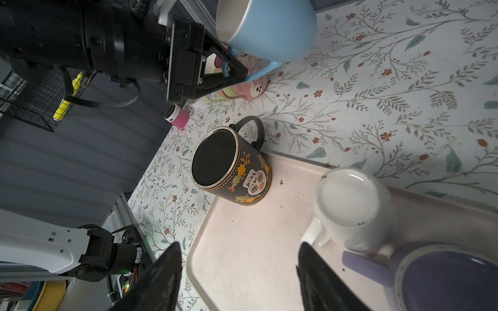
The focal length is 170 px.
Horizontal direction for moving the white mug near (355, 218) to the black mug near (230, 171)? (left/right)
Left.

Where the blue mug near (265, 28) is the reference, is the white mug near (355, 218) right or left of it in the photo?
Right.

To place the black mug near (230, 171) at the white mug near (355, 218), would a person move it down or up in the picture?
Down.

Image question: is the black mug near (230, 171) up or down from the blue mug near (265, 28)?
Down.

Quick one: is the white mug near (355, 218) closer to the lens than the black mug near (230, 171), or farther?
Closer.

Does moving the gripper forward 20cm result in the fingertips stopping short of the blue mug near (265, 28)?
No.

